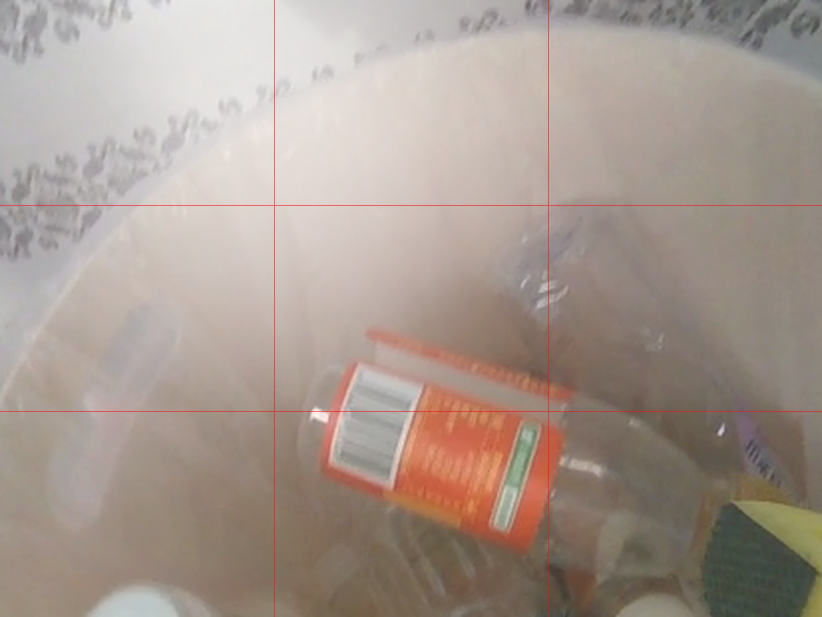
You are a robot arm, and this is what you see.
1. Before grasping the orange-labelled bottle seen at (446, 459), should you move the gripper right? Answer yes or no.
yes
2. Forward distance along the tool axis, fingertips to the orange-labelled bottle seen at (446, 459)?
I'd say 13.2 cm.
